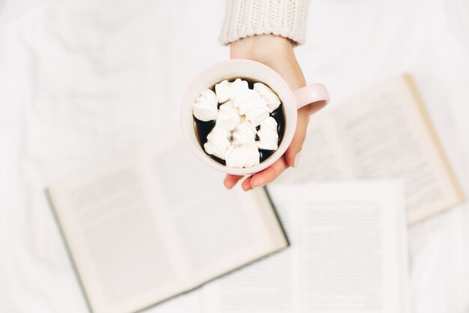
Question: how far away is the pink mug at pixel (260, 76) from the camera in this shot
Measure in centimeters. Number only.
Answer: 52.8

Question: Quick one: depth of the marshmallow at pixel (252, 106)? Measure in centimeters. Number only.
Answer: 50.4

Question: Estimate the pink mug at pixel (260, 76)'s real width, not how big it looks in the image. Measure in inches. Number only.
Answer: 4.7

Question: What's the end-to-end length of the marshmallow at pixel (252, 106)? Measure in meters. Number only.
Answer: 0.029

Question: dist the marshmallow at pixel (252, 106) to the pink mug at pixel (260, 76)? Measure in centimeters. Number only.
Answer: 3.6

